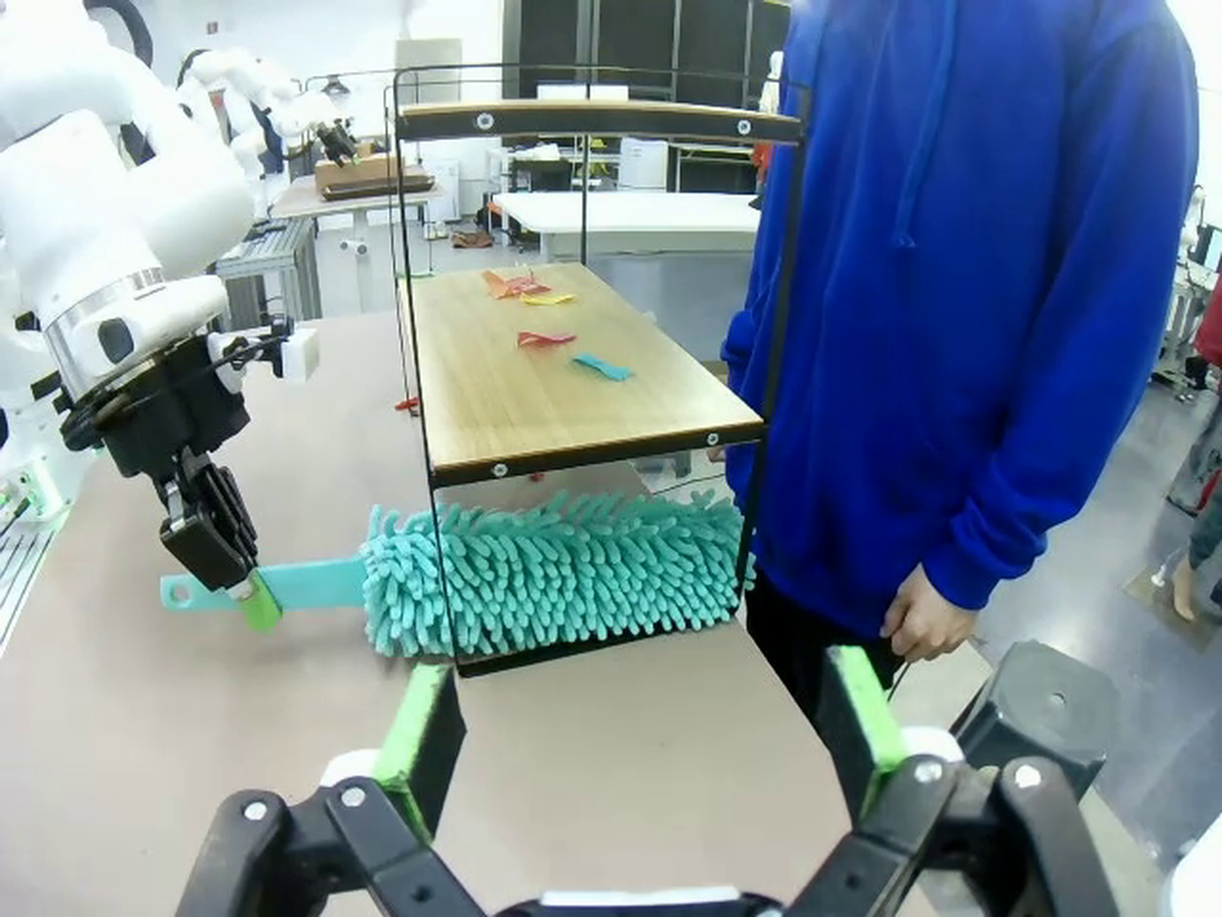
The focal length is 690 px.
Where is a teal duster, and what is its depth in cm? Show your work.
Position in the image: (552, 570)
Opposite edges: (447, 508), (459, 653)
Size in pixels = √((459 − 447)² + (653 − 508)²) = 145 px
Real size ≈ 9.8 cm
Distance = focal length × real size / size in pixels = 690 × 9.8 / 145 = 46.6 cm
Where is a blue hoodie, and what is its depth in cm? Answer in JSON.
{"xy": [953, 287], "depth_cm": 41.3}
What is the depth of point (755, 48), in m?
6.288
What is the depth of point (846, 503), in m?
0.545
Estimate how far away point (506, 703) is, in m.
0.422
